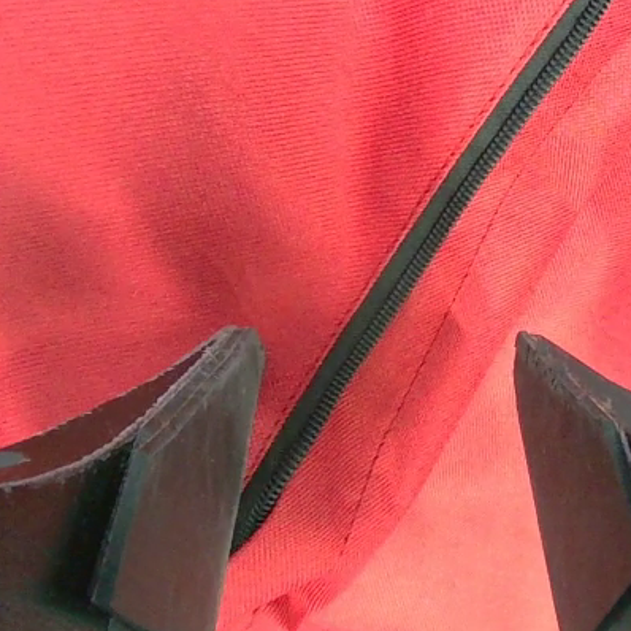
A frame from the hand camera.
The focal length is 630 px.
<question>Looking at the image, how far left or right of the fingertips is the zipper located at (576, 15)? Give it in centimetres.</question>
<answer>Right 5.2 cm.</answer>
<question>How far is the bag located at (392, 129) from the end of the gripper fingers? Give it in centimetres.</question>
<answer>5.7 cm.</answer>
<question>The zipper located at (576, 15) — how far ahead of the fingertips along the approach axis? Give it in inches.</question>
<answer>3.1 in.</answer>
